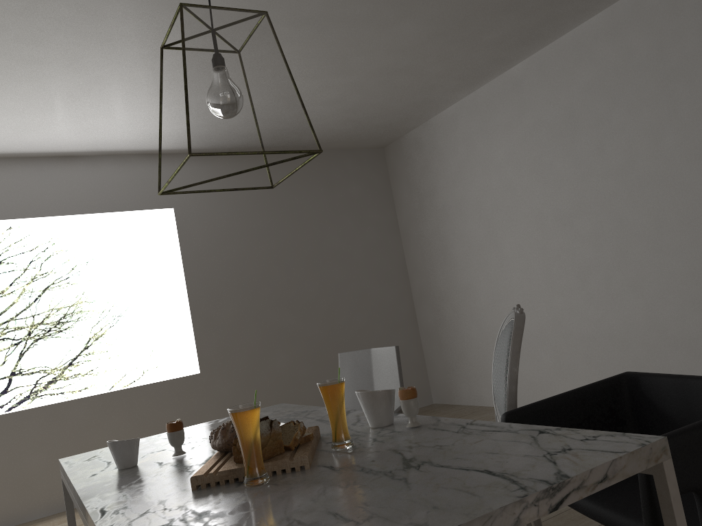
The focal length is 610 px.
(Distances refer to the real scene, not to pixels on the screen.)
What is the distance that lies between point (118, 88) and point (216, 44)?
2.33 metres

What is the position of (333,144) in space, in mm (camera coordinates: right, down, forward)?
(-150, -1020, 5215)

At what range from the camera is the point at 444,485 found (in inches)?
40.2

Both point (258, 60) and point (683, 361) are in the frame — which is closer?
point (258, 60)

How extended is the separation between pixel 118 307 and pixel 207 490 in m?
3.70

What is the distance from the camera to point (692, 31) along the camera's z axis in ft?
10.2

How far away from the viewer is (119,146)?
14.2 ft

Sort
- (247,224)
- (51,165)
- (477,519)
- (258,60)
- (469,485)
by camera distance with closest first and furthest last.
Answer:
(477,519) → (469,485) → (258,60) → (51,165) → (247,224)

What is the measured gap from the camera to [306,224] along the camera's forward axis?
5124mm

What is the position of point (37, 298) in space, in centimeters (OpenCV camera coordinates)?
(-228, 26, 443)

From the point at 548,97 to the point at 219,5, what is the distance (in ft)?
7.35

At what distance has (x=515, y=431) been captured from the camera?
1314mm

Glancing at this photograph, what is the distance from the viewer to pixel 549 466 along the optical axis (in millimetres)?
1018

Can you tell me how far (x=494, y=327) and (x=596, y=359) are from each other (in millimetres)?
909

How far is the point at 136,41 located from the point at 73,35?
277 mm

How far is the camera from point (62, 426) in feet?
13.1

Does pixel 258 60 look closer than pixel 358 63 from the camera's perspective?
Yes

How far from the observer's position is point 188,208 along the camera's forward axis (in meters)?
4.66

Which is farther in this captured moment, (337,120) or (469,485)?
(337,120)

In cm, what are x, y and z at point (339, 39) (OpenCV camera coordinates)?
(-6, -121, 329)

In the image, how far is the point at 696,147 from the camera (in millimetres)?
3170

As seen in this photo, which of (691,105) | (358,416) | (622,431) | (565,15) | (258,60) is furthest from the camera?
(565,15)

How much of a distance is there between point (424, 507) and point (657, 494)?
18.9 inches
